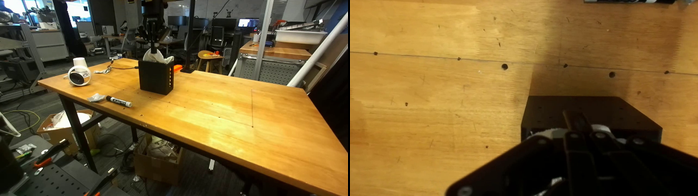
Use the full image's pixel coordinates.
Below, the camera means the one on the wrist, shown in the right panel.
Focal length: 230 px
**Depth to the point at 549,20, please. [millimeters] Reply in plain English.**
Maybe 323 millimeters.

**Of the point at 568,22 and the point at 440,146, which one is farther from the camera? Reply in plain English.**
The point at 440,146 sits farther back.

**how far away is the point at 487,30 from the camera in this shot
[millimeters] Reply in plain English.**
Depth: 334 millimeters.

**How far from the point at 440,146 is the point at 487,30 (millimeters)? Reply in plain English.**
Approximately 204 millimeters.

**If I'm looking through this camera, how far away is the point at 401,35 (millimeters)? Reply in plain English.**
Roughly 347 millimeters from the viewpoint.

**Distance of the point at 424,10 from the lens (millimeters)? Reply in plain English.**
The camera is 335 millimeters from the point at 424,10.

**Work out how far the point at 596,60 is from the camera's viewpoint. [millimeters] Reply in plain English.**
Approximately 330 millimeters.

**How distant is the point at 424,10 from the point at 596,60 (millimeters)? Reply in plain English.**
About 259 millimeters apart.

